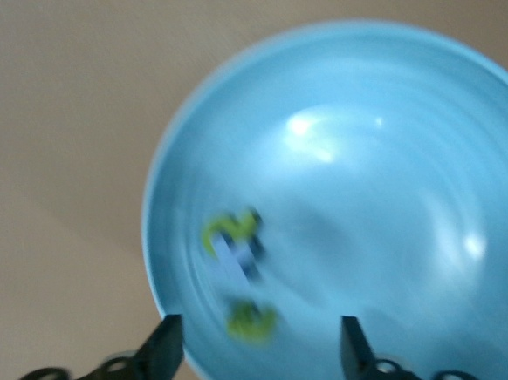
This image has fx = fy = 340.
> sideways and vertical correction to aim the gripper at the blue plate @ (x=410, y=219)? (in mm)
right by 74 mm, up by 59 mm
> How far forward of the tool tip is the blue plate @ (x=410, y=219), along the tool axis? (in mm)
9 mm
